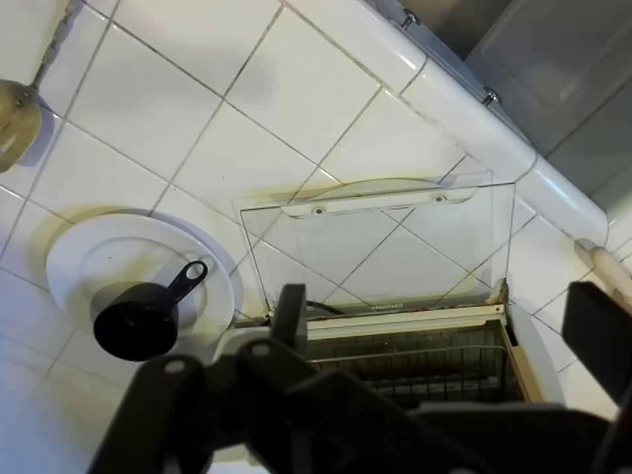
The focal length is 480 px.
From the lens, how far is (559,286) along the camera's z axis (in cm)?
55.3

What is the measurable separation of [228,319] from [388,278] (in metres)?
0.199

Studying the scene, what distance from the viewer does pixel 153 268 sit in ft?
1.873

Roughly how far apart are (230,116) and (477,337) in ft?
1.223

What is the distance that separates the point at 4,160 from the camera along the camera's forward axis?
0.483m

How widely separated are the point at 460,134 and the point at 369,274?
0.625 feet

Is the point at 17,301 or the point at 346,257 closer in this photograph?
the point at 346,257

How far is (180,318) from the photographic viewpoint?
23.93 inches

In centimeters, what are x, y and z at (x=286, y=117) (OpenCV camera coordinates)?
(-2.8, -11.5, 46.9)

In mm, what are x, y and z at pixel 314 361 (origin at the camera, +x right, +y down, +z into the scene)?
(-1, 151, 585)

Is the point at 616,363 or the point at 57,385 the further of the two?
the point at 57,385

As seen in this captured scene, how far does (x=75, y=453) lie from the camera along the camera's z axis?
0.783 metres

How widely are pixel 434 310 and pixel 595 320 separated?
0.431 metres

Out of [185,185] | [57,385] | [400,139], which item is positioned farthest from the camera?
[57,385]

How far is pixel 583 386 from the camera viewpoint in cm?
64.2

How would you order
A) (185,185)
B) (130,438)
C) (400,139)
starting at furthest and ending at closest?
1. (185,185)
2. (400,139)
3. (130,438)

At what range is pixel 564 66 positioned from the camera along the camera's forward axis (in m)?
1.058

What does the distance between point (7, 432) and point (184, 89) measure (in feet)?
1.946

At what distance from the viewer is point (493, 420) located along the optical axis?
0.298 feet

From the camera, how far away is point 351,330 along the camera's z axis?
22.29 inches

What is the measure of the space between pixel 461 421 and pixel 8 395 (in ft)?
2.614

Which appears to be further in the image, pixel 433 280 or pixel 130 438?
pixel 433 280

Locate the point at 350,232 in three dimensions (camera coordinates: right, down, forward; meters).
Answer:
(0.039, -0.005, 0.533)
